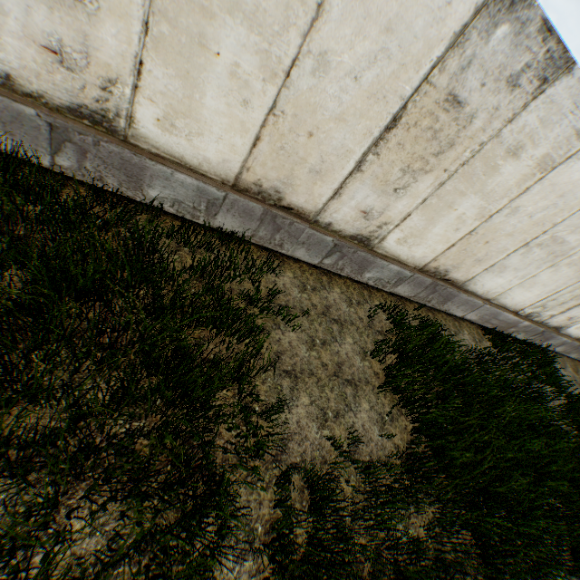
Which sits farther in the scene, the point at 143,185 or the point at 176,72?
the point at 143,185

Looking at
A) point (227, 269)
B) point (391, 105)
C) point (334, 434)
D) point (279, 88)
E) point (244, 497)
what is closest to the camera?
point (244, 497)

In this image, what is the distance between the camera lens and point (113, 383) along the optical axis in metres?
2.55

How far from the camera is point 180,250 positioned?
3.80 meters

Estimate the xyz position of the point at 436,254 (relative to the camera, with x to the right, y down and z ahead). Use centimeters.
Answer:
(257, -63, 509)

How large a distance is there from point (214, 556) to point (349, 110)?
411 centimetres

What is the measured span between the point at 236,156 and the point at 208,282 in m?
1.51

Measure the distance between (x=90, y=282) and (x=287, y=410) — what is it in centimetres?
237

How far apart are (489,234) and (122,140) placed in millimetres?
5442

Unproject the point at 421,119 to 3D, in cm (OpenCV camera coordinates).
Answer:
(148, -192, 325)

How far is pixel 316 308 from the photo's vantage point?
4.59 m

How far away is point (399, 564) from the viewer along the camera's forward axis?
9.03 feet

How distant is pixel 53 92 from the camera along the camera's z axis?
2.74m

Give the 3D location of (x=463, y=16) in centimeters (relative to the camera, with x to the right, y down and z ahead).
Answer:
(155, -243, 258)

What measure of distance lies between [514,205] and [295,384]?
4190mm

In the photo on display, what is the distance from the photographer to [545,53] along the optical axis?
2861 millimetres

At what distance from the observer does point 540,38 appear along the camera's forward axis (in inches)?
109

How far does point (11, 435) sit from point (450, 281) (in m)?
6.45

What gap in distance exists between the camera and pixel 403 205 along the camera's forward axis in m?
4.18

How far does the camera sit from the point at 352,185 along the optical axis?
3.84 meters

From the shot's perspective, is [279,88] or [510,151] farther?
[510,151]

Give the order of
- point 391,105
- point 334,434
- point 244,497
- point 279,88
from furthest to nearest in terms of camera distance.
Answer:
point 334,434, point 391,105, point 279,88, point 244,497

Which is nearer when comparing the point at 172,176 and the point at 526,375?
the point at 172,176
